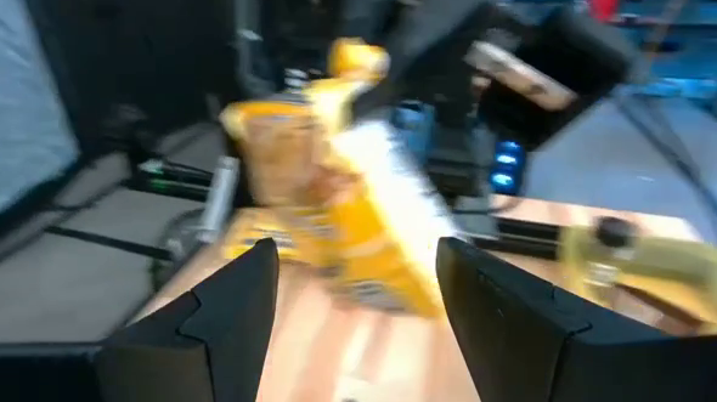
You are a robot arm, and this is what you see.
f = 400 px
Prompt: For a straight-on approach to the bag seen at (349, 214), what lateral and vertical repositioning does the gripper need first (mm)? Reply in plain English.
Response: Go 4 mm to the left and 4 mm up.

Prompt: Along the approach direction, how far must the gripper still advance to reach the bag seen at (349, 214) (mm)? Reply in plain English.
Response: 24 mm along the approach axis.

